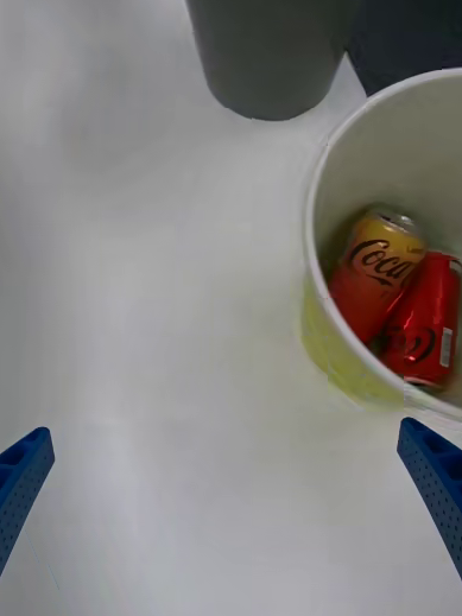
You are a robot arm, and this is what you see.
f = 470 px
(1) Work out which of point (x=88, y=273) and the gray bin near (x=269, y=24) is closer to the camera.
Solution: The gray bin near (x=269, y=24).
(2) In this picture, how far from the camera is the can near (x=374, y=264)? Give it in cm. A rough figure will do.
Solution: 35 centimeters.
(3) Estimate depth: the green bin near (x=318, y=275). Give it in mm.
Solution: 241 millimeters.
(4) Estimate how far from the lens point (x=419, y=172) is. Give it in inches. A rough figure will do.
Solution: 14 inches.
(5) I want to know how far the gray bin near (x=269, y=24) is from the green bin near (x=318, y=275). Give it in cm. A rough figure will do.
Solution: 27 centimeters.
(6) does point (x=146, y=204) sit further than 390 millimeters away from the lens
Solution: Yep.
